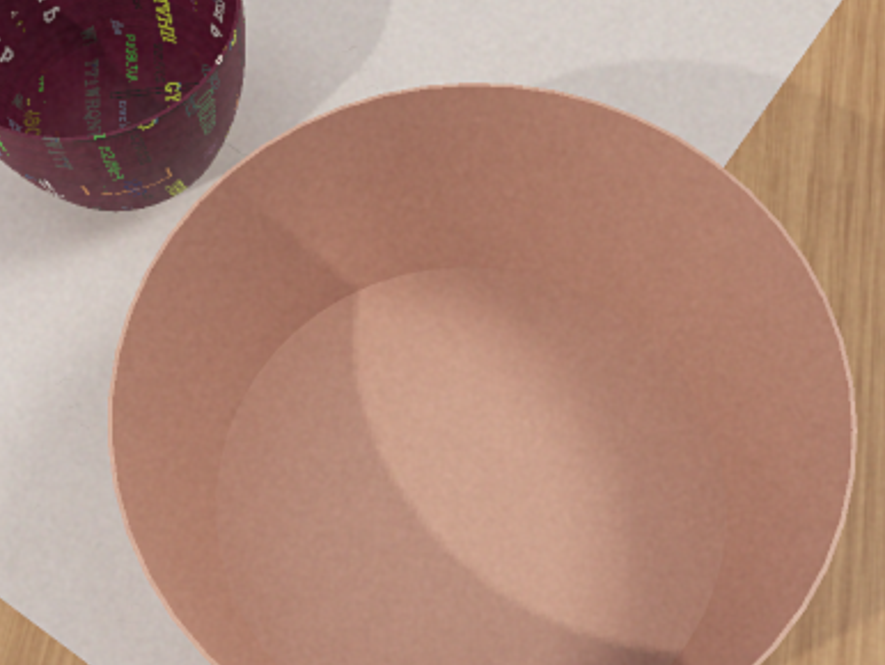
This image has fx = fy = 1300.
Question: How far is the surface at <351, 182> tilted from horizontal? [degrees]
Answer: roughly 82 degrees

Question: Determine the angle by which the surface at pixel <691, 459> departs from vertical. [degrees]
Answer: roughly 90 degrees

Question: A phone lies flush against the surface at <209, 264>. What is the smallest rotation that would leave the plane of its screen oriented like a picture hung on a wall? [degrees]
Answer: roughly 7 degrees

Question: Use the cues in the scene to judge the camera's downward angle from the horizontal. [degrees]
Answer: roughly 64 degrees

